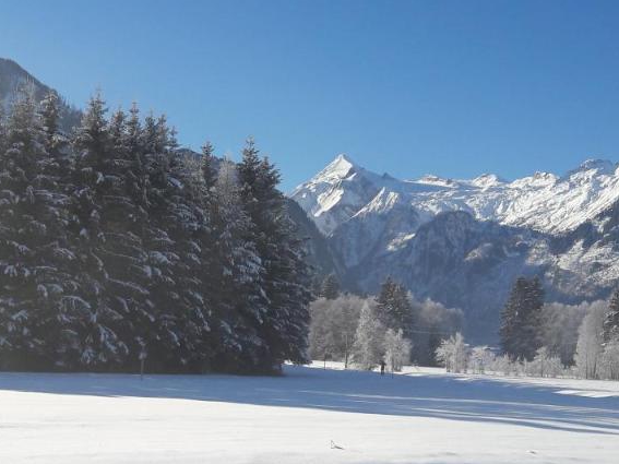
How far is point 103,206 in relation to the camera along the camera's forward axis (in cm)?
3176

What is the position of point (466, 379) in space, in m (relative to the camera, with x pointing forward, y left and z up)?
(46.68, -9.32, -8.93)

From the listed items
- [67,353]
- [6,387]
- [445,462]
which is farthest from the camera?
[67,353]

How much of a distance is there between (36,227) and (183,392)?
12.1 metres

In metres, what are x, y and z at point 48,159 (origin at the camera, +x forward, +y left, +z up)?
(30.54, 10.73, 2.95)

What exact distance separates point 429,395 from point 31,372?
14255 mm

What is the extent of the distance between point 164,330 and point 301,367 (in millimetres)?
23860

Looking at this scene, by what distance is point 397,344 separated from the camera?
79.4 m

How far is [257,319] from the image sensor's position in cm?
3703

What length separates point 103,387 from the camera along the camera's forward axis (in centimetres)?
2101

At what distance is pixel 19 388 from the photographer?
18.7 metres

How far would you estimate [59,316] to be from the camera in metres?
28.6

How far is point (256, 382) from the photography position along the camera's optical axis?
29073 millimetres

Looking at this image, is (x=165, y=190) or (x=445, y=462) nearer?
(x=445, y=462)

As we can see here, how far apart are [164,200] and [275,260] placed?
8340mm

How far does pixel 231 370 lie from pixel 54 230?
442 inches

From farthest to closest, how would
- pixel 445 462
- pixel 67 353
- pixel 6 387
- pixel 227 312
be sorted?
pixel 227 312 → pixel 67 353 → pixel 6 387 → pixel 445 462

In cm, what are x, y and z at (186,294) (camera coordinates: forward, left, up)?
(3318, 549, -277)

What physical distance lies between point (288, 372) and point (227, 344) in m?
7.13

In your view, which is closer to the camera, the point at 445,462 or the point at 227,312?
the point at 445,462

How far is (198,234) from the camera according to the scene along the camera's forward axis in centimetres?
3498

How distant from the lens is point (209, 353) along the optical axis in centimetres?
3428
